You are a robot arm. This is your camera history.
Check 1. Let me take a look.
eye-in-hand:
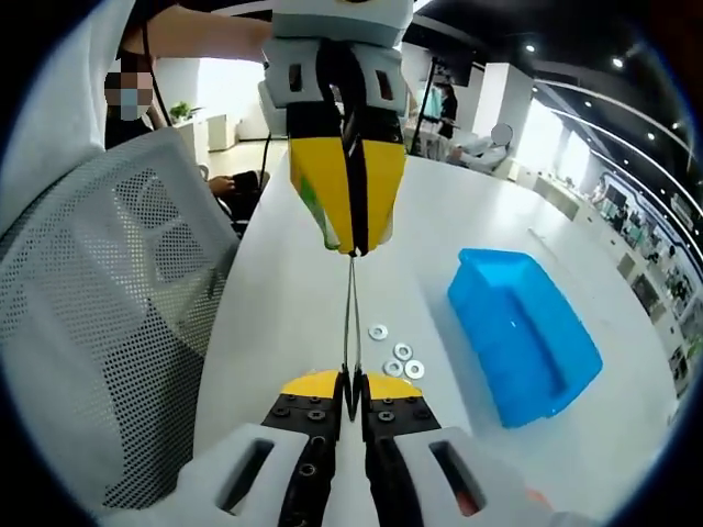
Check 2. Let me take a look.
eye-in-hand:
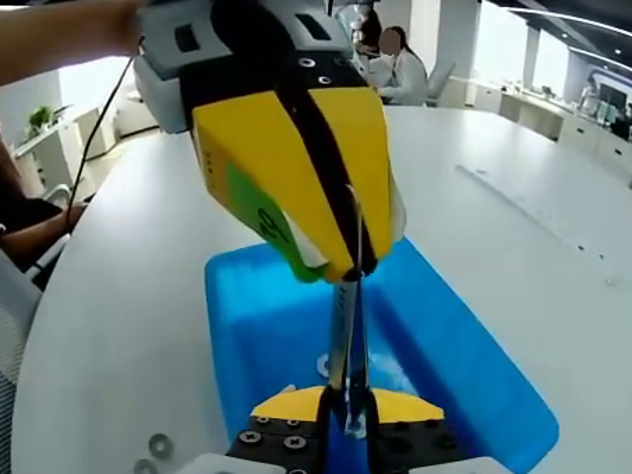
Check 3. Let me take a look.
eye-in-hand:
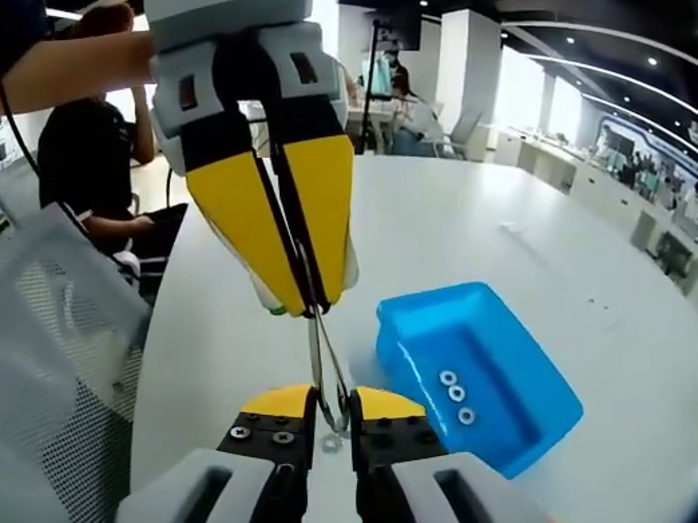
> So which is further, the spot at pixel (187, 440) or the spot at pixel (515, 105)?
the spot at pixel (515, 105)
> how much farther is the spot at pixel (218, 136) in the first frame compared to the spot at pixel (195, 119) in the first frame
74.5 cm more distance.
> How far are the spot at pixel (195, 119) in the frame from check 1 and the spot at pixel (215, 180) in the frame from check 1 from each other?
It comes to 299.8 cm.
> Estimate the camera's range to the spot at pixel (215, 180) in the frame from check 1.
Estimated at 69.1 cm.
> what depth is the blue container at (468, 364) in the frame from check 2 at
About 12.6 cm from the camera.
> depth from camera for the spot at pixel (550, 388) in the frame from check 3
I'd say 17.4 cm.
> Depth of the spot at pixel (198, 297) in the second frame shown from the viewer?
It's roughly 21.2 cm from the lens.
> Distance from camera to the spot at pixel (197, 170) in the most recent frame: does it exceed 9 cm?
Nope.
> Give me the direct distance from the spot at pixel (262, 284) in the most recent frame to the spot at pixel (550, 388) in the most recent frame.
It comes to 23.8 cm.
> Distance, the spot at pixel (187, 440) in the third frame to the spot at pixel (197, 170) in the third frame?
Roughly 19.7 cm.
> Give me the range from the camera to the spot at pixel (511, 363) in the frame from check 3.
About 21.8 cm.
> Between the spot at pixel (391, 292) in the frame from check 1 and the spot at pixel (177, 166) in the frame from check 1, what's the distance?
I'd say 25.2 cm.
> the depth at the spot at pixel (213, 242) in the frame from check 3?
Close to 37.2 cm.
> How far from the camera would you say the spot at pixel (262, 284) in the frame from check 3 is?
About 7.2 cm from the camera.
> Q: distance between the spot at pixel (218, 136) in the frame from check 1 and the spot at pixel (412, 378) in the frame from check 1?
Close to 434.3 cm.
